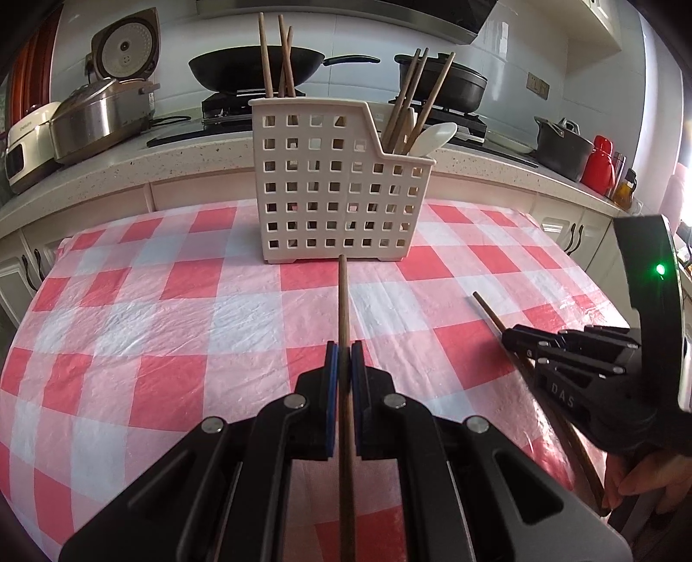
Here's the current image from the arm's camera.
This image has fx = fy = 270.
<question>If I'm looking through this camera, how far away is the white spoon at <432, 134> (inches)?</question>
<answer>7.9 inches.</answer>
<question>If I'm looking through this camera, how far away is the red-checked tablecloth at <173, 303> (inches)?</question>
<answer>7.7 inches.</answer>
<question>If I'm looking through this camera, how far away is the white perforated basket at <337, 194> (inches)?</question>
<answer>8.2 inches.</answer>
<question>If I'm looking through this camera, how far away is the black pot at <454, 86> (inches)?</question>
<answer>17.8 inches.</answer>
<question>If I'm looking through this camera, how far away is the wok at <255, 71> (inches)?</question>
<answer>14.4 inches.</answer>
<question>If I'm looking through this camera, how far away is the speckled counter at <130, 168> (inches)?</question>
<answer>9.7 inches.</answer>
